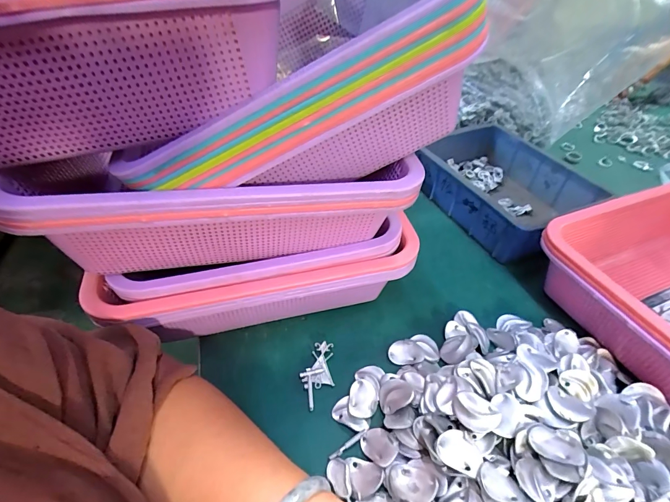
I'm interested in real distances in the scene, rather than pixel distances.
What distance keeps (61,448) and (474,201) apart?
0.48 meters

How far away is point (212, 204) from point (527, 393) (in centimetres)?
29.9

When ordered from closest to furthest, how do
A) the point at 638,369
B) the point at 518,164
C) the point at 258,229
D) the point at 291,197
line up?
the point at 291,197
the point at 258,229
the point at 638,369
the point at 518,164

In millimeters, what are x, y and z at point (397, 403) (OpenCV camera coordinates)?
(54, 133, 303)

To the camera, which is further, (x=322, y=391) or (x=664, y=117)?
(x=664, y=117)

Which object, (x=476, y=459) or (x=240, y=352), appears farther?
(x=240, y=352)

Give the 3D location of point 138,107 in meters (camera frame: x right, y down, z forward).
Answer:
(-0.109, -0.079, 0.193)

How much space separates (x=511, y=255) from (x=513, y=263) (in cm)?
2.3

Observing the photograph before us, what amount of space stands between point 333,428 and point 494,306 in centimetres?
23.2

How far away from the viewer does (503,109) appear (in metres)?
0.61

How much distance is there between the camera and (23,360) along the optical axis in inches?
6.71

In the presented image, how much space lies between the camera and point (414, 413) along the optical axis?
0.975 ft

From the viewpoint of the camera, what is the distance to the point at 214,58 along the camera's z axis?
18.4 cm

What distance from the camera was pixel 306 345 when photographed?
0.36m

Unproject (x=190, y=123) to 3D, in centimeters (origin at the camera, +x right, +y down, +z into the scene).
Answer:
(-8.7, -7.7, 21.0)

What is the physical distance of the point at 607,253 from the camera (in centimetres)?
45.0

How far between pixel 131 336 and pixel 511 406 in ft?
0.99

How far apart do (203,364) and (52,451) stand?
0.17 metres

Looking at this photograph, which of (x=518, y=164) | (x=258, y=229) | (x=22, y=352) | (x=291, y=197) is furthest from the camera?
(x=518, y=164)

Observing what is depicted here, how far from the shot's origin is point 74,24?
153 millimetres

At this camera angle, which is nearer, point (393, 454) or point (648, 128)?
point (393, 454)

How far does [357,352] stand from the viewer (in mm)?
354

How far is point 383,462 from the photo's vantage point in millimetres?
271
